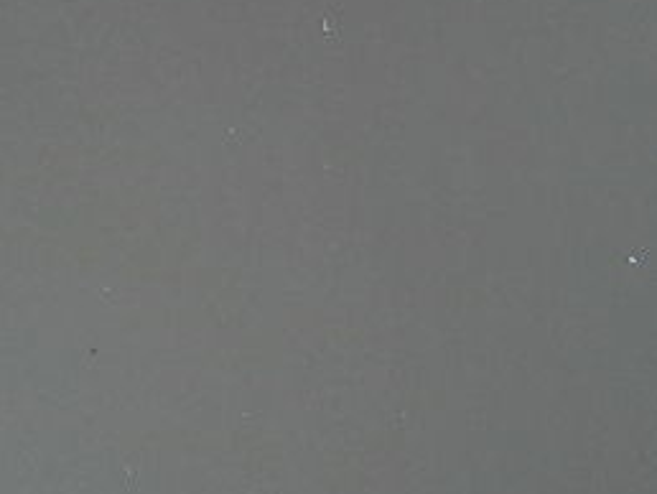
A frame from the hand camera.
Depth of the point at (123, 446) from the viewer? Tell me briefly.

About 36.8 centimeters from the camera.

Tell me the distance from the viewpoint to the point at (329, 451). Tell me briefly.

Roughly 36.5 centimeters.

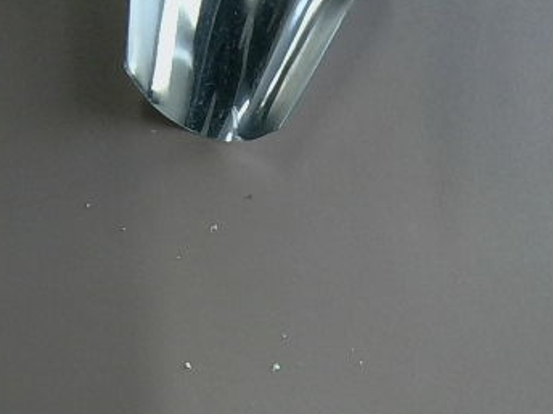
Depth of the point at (354, 137) from the viewer? Tell me briefly.

About 33.1 centimeters from the camera.

Tell me the distance from the viewpoint to the point at (261, 92). Tell me briefly.

Roughly 31.3 centimeters.

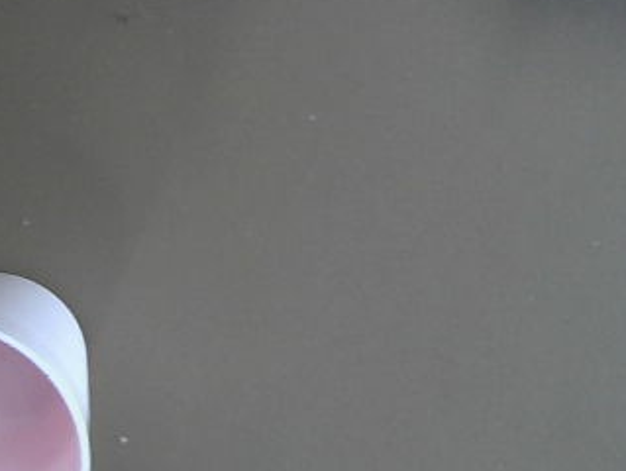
Depth of the point at (446, 466) from the viewer? Tell me briefly.

About 33.2 centimeters from the camera.

Tell me the distance from the viewpoint to the point at (617, 409). Tell me briefly.

Roughly 33.5 centimeters.

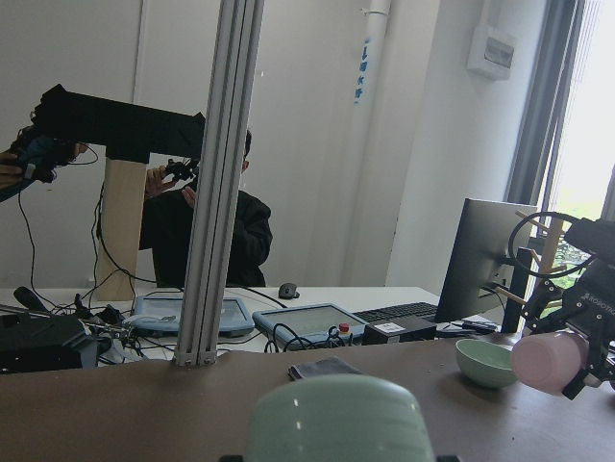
Depth of the point at (428, 26) from the viewer? Tell me briefly.

About 243.1 centimeters from the camera.

Tell me the distance from the viewpoint to the point at (127, 304). Tell me briefly.

Roughly 124.7 centimeters.

